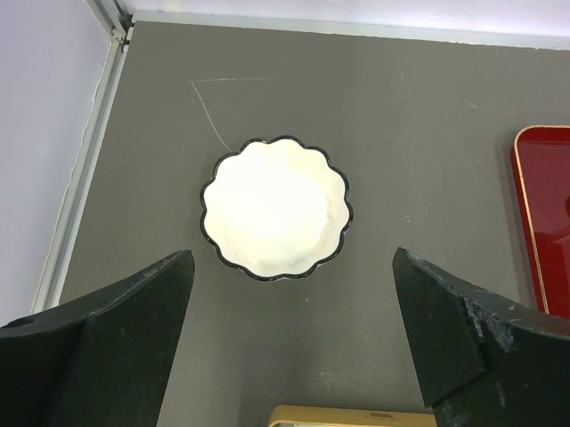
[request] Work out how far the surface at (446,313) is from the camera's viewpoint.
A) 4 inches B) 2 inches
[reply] A
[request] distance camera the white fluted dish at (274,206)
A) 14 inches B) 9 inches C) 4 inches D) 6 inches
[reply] A
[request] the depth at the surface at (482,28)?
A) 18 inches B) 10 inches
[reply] A
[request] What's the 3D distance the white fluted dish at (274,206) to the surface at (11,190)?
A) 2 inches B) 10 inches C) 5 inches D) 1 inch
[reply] B
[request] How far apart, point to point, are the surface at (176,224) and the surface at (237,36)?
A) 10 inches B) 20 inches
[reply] A
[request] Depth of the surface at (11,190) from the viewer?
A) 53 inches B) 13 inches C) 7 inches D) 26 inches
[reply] B
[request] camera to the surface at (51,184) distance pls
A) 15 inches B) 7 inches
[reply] A
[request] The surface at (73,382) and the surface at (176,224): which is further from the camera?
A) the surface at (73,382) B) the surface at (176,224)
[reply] B
